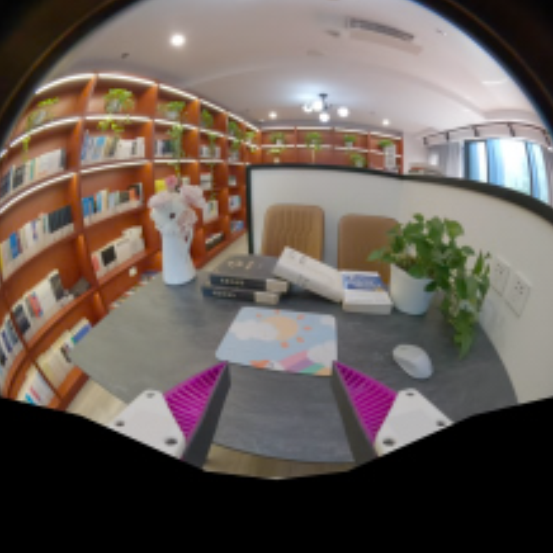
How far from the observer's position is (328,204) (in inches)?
58.60

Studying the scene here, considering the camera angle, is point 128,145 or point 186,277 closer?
point 186,277

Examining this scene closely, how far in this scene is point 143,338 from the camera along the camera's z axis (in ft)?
1.536

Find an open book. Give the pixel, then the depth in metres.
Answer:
(333, 280), 0.648 metres

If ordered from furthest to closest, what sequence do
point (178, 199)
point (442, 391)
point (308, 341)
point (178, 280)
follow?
point (178, 280) → point (178, 199) → point (308, 341) → point (442, 391)

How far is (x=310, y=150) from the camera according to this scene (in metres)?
4.095

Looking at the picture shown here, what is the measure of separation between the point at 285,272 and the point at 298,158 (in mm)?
4413

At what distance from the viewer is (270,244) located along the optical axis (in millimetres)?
1530

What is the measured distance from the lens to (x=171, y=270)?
71.2 cm

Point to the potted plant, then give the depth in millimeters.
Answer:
[429,265], 431 millimeters

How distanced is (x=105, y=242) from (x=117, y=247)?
0.446ft

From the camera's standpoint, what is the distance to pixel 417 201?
1061mm

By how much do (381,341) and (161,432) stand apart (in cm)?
50.3

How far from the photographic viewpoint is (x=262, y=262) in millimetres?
716

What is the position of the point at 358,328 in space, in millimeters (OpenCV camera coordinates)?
(203, 128, 511)

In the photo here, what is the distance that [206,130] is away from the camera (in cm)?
231.0

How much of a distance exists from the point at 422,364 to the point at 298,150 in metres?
4.744

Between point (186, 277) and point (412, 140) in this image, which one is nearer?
point (186, 277)

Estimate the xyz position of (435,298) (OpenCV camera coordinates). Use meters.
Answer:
(0.544, 0.073, 0.616)

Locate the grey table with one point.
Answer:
[171,325]
